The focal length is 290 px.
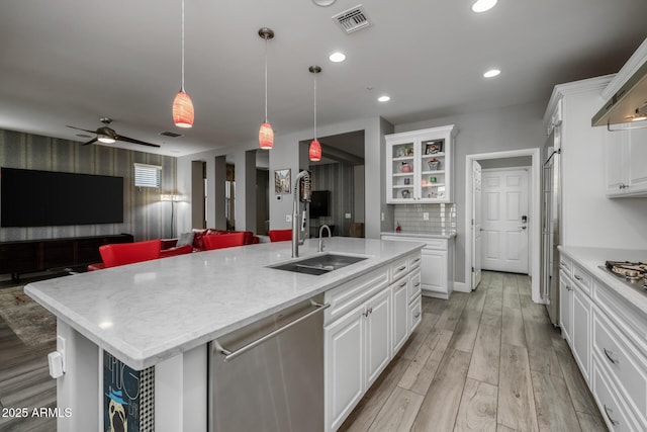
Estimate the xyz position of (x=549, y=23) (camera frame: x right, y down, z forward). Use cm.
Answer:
(176, -149, 222)

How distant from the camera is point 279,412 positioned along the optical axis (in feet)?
3.59

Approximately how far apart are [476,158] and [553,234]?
1679mm

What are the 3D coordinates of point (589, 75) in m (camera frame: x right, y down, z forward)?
(2.81, -1.48, 3.01)

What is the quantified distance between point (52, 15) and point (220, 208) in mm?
4899

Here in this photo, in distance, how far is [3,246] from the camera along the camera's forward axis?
490 centimetres

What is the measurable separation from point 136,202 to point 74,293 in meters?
6.87

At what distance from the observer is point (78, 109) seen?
163 inches

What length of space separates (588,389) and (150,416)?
8.65 ft

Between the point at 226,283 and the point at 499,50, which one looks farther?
the point at 499,50

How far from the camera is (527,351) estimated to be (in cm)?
249

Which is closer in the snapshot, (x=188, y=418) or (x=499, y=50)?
(x=188, y=418)

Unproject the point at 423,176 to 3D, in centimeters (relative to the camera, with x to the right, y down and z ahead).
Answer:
(153, -61, 438)

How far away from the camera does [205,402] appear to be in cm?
84

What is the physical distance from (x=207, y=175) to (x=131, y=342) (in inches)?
266

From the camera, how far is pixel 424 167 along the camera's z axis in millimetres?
4359

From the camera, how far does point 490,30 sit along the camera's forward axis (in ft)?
7.62

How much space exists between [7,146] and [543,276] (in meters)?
9.02

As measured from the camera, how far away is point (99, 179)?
6293 mm

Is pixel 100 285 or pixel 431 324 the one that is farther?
pixel 431 324

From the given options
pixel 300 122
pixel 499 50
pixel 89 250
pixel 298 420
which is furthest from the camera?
pixel 89 250

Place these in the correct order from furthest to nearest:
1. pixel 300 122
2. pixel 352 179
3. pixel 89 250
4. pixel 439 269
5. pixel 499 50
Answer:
pixel 352 179 → pixel 89 250 → pixel 300 122 → pixel 439 269 → pixel 499 50

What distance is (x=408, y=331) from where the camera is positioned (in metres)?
2.51
